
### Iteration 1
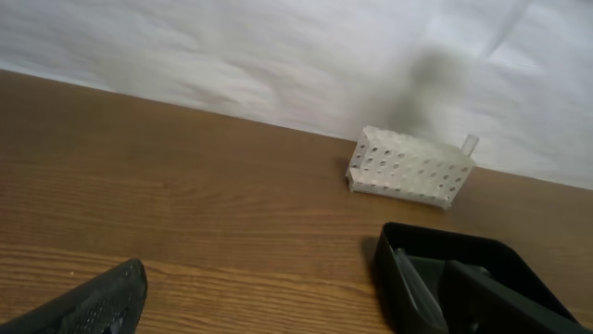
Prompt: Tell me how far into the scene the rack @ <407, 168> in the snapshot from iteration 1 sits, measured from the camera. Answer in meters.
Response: 0.485 m

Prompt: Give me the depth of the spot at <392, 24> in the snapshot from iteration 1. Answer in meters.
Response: 0.545 m


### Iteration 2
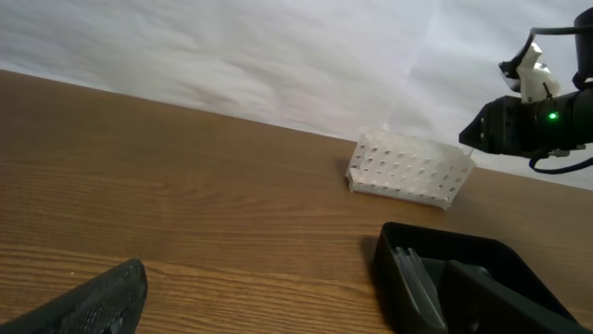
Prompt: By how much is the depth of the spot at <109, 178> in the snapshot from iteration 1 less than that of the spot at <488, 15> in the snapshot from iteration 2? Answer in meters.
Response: 0.174 m

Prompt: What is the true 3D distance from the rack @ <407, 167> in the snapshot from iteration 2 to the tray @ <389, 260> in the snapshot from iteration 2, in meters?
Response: 0.206 m

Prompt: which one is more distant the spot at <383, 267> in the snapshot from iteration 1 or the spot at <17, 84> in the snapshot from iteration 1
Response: the spot at <17, 84> in the snapshot from iteration 1

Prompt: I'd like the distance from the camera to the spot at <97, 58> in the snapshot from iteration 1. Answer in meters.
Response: 0.550 m

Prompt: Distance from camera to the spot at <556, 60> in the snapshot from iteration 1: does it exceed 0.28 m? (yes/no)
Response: yes

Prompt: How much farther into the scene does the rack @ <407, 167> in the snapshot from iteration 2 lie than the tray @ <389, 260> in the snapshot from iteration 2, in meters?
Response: 0.160 m

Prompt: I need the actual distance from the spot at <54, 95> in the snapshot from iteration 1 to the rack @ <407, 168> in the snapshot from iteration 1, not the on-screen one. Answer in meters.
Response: 0.608 m

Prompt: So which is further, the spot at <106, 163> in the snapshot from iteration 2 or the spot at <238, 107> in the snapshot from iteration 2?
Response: the spot at <238, 107> in the snapshot from iteration 2

